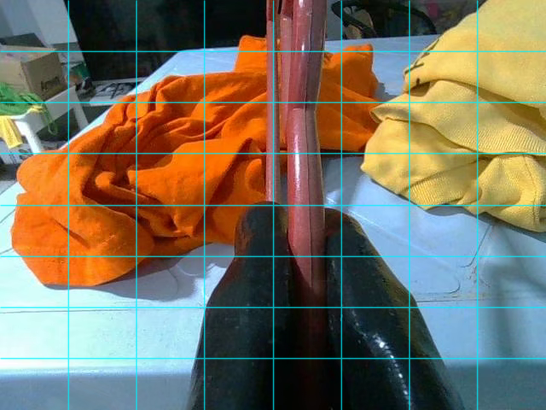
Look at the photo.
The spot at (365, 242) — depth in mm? 72
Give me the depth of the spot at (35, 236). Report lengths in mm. 192
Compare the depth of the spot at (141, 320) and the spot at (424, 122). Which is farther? spot at (424, 122)
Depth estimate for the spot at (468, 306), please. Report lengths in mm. 169
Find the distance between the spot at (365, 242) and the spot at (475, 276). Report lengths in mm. 146
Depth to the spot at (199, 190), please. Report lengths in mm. 190
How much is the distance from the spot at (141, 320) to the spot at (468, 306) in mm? 158
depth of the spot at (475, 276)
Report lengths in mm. 185
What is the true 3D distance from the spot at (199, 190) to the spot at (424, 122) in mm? 158
